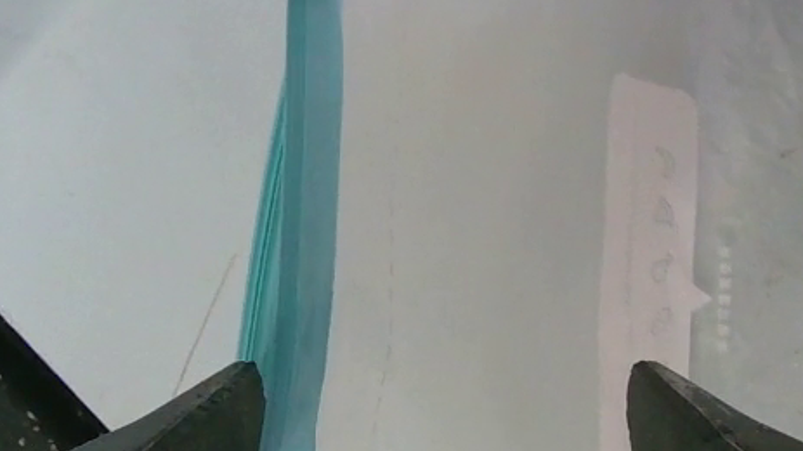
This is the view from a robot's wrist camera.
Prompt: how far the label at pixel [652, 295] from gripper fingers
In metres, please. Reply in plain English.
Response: Straight-line range from the fingertips to the label at pixel [652, 295]: 0.108 metres.

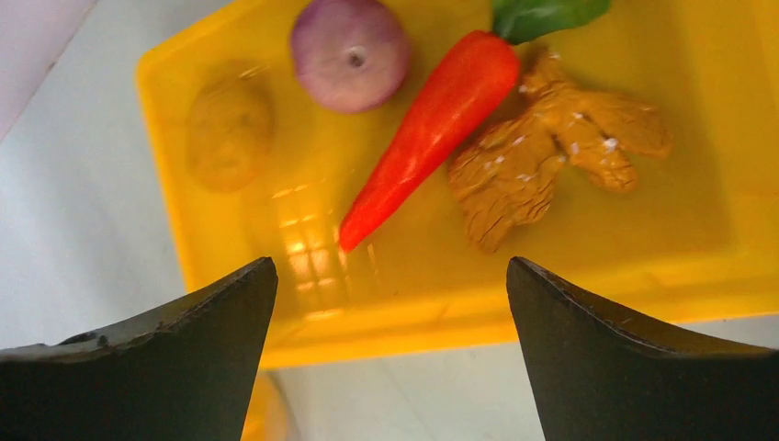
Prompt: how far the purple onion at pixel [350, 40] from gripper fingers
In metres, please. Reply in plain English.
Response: Straight-line range from the fingertips to the purple onion at pixel [350, 40]: 0.151 metres.

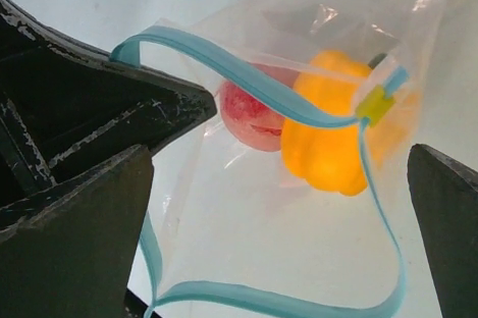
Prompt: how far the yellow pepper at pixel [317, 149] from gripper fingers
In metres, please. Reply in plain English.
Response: Straight-line range from the fingertips to the yellow pepper at pixel [317, 149]: 0.115 metres.

